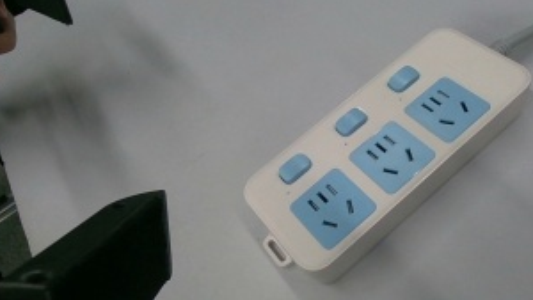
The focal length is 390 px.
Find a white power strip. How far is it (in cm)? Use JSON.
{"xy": [342, 187], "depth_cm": 20.4}
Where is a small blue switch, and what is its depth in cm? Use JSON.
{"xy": [404, 77], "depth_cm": 22.8}
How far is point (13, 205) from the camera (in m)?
1.21
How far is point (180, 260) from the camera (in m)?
0.24
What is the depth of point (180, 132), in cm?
29.3
